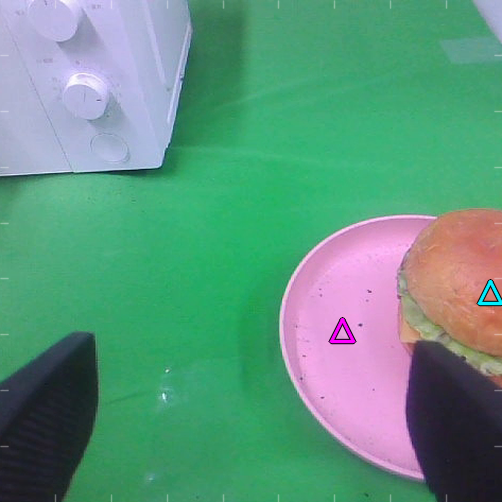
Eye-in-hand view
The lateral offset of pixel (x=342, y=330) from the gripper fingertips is 7 cm to the right.
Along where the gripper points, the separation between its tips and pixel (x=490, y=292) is 17 cm.
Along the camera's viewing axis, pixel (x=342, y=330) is 40 cm out.
